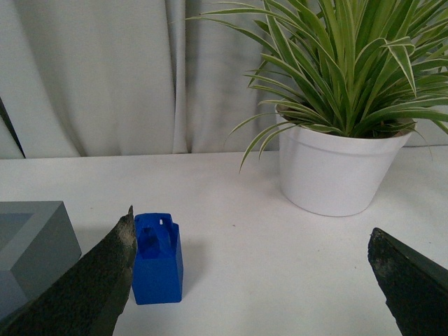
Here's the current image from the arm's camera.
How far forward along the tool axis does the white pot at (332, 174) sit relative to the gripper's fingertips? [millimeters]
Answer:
About 236 mm
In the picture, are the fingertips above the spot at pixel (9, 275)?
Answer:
Yes
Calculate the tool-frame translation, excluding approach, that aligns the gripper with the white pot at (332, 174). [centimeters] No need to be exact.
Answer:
Right: 13 cm, down: 12 cm
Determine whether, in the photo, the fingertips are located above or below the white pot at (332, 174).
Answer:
Below
